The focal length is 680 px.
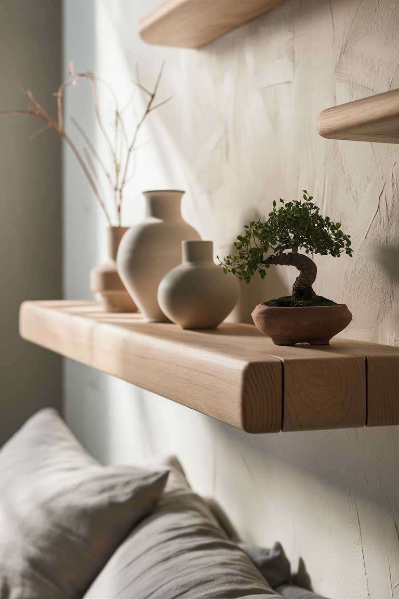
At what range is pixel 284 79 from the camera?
1.17 metres

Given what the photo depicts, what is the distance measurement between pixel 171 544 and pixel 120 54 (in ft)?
4.58

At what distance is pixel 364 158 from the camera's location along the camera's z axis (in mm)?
982

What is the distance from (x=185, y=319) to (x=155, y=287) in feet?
0.60

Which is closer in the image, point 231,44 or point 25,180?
point 231,44

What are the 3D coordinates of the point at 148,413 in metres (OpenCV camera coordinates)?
(-0.14, 0.31, 1.83)

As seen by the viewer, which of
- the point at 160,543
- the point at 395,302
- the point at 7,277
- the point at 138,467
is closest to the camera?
the point at 395,302

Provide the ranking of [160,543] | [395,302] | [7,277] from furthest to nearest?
1. [7,277]
2. [160,543]
3. [395,302]

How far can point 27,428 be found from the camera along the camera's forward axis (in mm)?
1927

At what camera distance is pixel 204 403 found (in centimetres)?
88

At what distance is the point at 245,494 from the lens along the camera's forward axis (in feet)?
4.46

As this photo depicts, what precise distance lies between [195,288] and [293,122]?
329mm

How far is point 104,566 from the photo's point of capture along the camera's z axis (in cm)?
135

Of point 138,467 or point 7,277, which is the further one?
point 7,277

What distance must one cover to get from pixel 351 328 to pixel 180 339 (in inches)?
10.1

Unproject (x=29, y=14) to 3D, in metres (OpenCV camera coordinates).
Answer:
(-0.63, -1.05, 2.52)

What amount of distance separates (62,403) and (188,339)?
172cm

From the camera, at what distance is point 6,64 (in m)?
2.49

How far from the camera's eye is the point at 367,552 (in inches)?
39.6

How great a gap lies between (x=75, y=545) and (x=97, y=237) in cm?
112

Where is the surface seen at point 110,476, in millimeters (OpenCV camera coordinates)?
(-189, 376, 1448)

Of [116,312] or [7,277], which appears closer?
[116,312]

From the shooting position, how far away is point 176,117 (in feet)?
5.26
